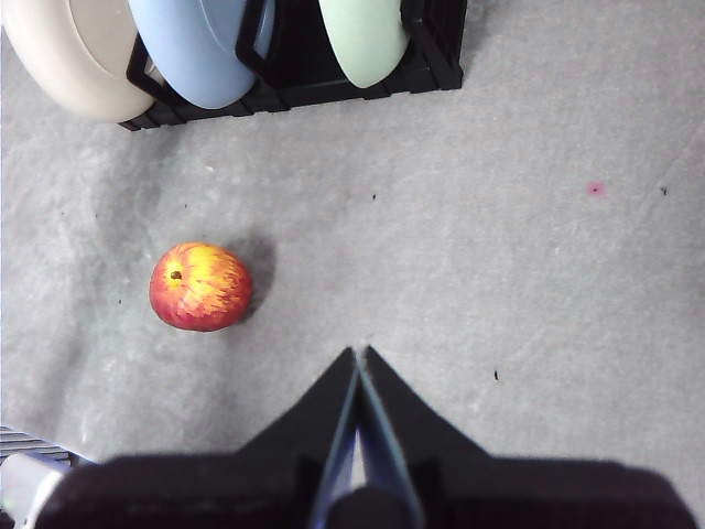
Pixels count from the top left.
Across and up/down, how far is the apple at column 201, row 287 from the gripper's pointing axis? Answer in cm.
To line the gripper up with the apple at column 201, row 287 in its own frame, it should move 12.2 cm to the left and 8.3 cm down.
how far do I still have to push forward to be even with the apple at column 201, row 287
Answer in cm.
About 23.3 cm along the axis.
